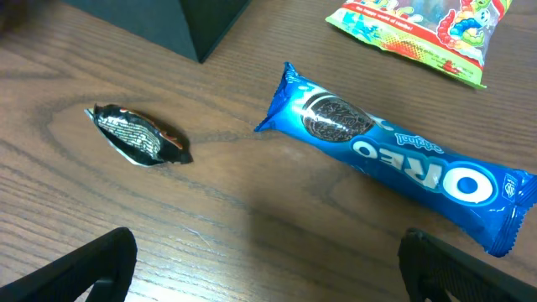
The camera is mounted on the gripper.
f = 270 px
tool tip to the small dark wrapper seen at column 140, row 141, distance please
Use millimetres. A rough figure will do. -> 136
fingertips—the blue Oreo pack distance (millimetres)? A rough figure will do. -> 146
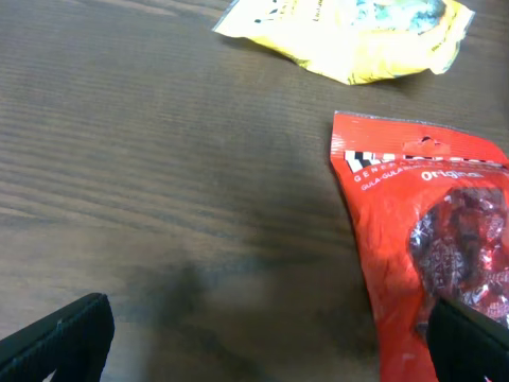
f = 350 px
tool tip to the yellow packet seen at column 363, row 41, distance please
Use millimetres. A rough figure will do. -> 199
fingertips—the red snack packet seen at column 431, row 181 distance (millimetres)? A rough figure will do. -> 112
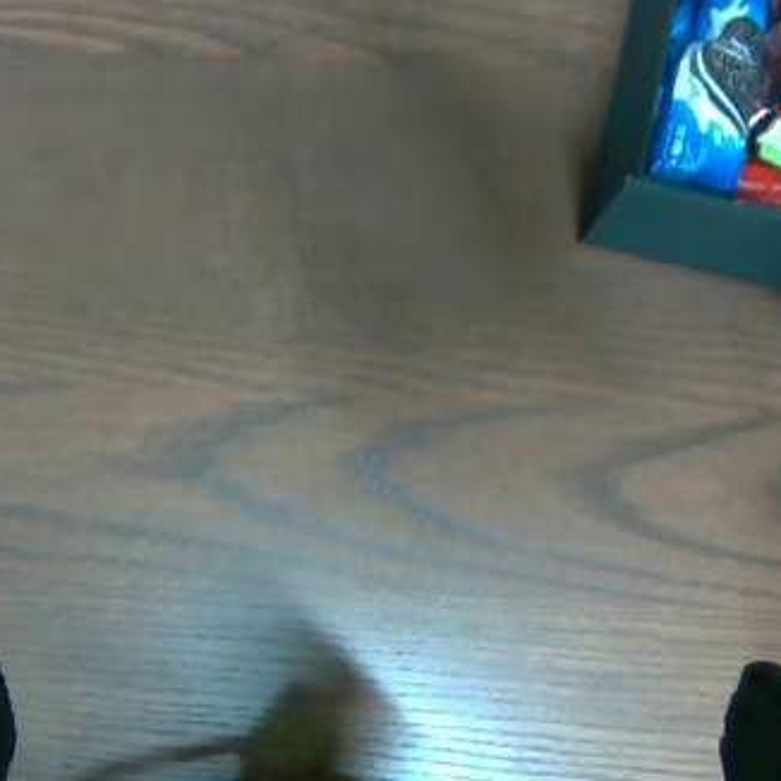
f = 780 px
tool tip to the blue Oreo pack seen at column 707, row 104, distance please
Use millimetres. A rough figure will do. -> 309
